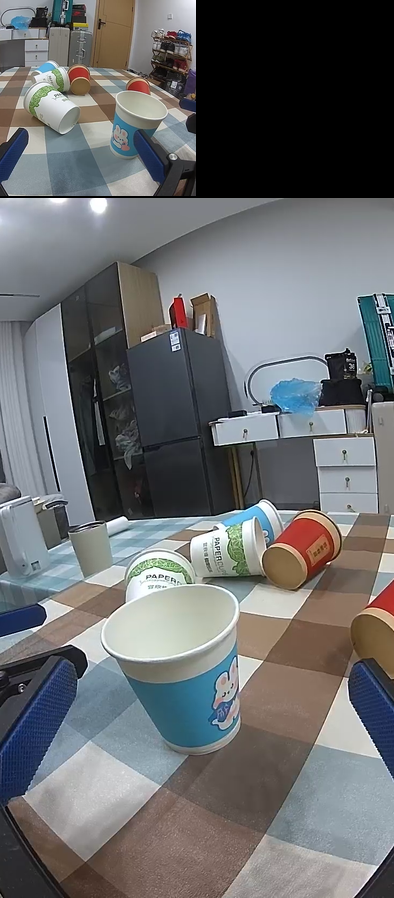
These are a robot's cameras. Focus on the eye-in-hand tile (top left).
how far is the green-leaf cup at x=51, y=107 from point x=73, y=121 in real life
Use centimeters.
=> Best guess: 5.8 centimetres.
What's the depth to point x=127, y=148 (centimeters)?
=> It's 18.2 centimetres away.
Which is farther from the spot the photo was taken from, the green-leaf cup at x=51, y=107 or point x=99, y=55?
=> Point x=99, y=55 is the farther one.
